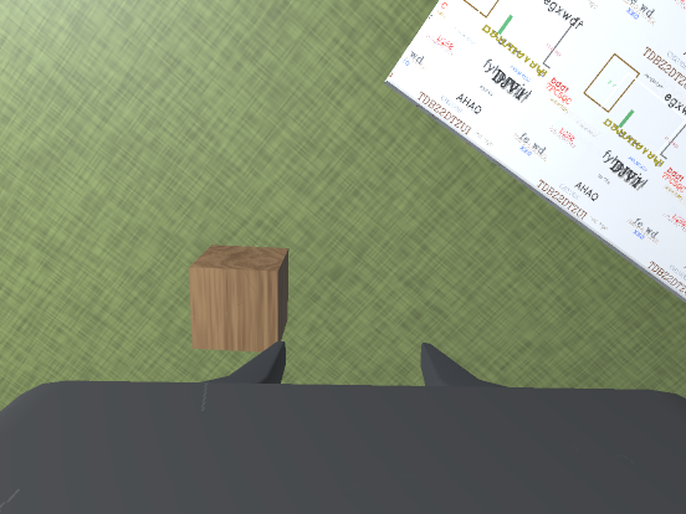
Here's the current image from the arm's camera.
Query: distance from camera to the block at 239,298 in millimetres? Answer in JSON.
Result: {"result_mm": 195}
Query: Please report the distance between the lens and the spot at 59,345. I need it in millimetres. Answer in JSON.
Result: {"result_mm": 238}
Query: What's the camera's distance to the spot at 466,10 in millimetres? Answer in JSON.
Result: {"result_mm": 177}
